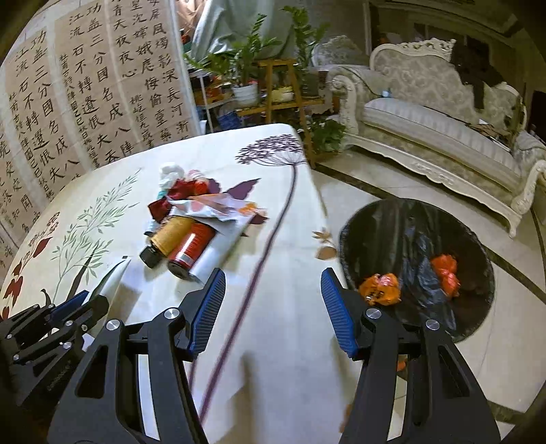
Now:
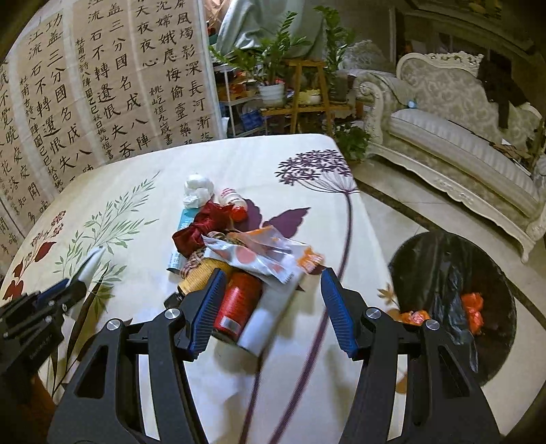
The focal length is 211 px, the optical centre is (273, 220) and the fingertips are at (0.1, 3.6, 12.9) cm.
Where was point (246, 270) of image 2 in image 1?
[197, 217]
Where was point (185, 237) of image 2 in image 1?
[157, 205]
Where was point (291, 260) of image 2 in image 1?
[236, 211]
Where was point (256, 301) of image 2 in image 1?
[207, 242]
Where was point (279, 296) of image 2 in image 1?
[227, 239]
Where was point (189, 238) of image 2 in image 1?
[160, 206]
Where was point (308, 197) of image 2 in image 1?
[260, 171]
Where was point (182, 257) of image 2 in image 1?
[156, 223]
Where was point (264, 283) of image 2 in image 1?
[215, 231]
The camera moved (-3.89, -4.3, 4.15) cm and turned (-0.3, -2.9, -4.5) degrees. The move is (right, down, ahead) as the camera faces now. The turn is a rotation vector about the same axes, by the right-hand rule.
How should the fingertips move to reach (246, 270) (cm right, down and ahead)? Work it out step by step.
Same point in image 1: (197, 217)
Lens distortion: small
With the camera's turn undone = (197, 217) rotated by (0.3, 2.9, 4.5) degrees = (209, 211)
Shift in y = 211 - 270 = -59 px
Pixels from centre = 211 - 220 = -9 px
Depth = (focal length × move down - pixels from centre × move ahead) / shift = (211 × (-4.3) - (-9) × 4.15) / (-59) = (-907.3 - (-37.35)) / (-59) = -869.95 / (-59) = 14.7 cm
Right of the camera = (x - centre x) × depth / focal length = (246 - 273) × 14.7 / 211 = -1.9 cm
Down from the camera = (y - centre y) × depth / focal length = (270 - 220) × 14.7 / 211 = 3.5 cm
Offset = (right, down, depth) - fingertips = (-1.9, 3.5, 14.7) - (0.1, 3.6, 12.9) = (-2.0, -0.1, 1.8) cm
If I closed now, would that point be between the fingertips? no
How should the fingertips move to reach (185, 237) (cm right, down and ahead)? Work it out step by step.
Same point in image 1: (157, 205)
Lens distortion: too large to triangulate
Estimated depth ≈ 18.2 cm
Right of the camera ≈ -8.1 cm
Down from the camera ≈ 1.6 cm
Offset = (right, down, depth) - fingertips = (-8.1, 1.6, 18.2) - (0.1, 3.6, 12.9) = (-8.2, -2.0, 5.3) cm
If I closed now, would that point be between the fingertips? no
